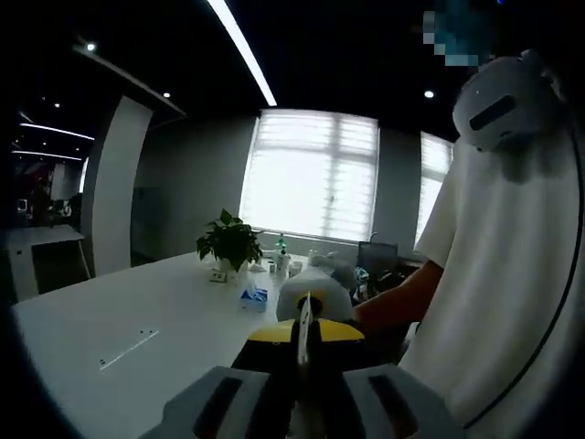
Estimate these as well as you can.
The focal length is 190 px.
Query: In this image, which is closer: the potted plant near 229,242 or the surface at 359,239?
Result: The potted plant near 229,242
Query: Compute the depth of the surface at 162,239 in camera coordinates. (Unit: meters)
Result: 2.48 m
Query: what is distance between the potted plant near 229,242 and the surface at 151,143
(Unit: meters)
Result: 3.28 m
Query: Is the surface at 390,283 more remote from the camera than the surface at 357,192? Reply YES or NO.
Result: NO
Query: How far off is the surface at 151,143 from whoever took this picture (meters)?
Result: 2.45 m
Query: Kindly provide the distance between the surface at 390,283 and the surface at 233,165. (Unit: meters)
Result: 2.34 m
